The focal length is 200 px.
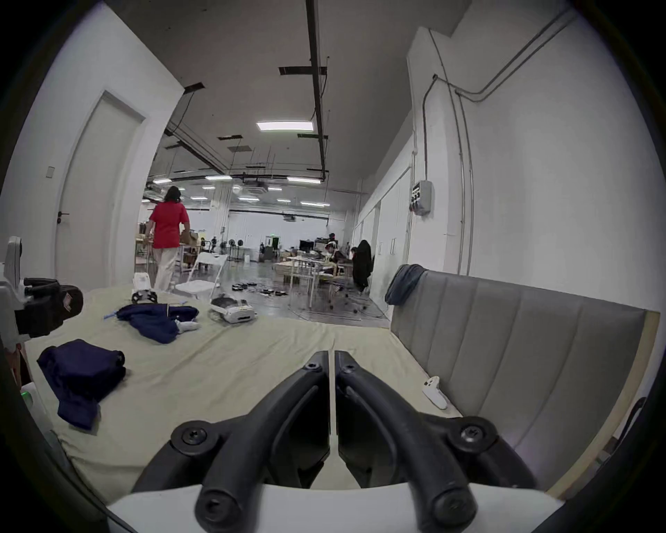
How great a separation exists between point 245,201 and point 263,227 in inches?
45.04

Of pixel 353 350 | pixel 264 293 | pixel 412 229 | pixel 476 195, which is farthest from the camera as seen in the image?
pixel 264 293

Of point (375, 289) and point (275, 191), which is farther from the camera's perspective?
point (275, 191)

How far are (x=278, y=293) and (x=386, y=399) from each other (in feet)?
12.622

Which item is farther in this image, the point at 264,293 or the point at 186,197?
the point at 186,197

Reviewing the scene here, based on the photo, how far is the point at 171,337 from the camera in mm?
540

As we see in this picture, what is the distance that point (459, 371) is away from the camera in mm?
446

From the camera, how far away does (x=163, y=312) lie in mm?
637

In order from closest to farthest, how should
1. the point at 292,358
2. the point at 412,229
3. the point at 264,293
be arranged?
the point at 292,358, the point at 412,229, the point at 264,293

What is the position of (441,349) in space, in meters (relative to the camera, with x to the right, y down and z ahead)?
(0.364, 0.274, 0.562)

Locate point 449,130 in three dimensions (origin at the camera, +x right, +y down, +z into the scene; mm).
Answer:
(1273, -1501, 1581)

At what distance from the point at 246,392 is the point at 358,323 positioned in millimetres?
2333

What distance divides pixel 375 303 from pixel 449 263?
233.1cm

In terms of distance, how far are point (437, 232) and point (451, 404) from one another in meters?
1.752

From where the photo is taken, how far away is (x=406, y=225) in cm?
270.1

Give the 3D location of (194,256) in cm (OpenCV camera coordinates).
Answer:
(-400.9, -30.2, 479.9)

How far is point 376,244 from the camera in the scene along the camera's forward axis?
446.2 cm

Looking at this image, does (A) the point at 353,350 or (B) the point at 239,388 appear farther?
(A) the point at 353,350

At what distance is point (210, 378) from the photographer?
434mm

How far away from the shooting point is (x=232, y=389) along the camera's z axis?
0.418 metres

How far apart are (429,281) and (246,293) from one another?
3.278 meters

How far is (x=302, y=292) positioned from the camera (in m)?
4.126

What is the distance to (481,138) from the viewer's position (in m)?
1.540
